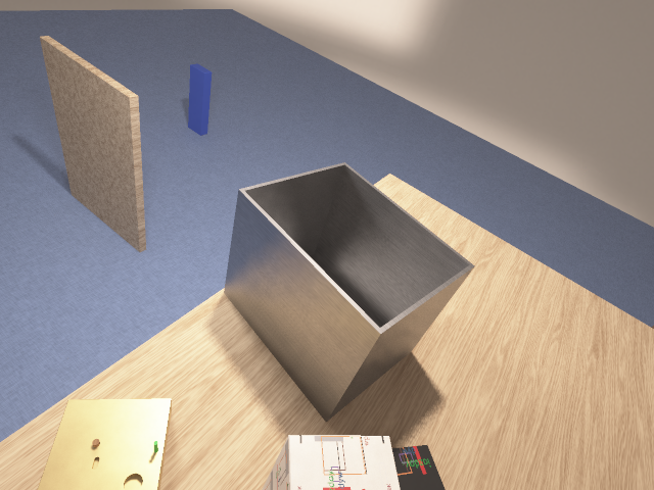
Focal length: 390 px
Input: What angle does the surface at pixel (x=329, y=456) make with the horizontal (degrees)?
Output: 0°
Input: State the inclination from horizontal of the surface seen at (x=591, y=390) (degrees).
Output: 0°
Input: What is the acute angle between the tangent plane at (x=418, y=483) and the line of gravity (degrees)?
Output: 78°
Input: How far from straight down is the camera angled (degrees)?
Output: 50°
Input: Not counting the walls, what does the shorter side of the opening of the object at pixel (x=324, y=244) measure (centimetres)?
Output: 21.5 cm
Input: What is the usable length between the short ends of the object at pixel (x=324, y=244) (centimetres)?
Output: 28.1 cm
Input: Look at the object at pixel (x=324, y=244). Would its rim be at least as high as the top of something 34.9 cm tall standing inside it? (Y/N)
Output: N
